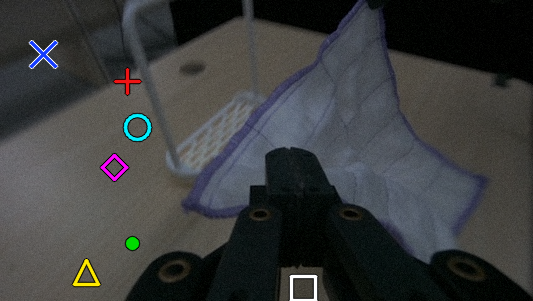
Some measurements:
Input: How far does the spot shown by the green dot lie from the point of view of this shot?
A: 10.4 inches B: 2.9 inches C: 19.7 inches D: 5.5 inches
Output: A
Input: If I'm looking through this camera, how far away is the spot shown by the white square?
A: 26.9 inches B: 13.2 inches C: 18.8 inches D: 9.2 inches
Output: D
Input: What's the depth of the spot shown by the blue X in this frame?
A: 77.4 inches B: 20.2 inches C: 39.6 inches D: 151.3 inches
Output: A
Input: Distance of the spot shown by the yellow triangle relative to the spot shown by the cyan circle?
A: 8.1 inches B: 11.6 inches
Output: A
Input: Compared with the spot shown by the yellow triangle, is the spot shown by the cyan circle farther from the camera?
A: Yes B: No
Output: A
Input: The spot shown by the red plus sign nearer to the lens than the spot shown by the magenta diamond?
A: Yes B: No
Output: B
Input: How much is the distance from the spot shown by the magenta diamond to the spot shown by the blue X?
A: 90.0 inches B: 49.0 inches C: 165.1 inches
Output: A
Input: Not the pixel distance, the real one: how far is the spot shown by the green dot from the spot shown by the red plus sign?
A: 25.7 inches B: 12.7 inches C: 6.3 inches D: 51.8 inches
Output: B
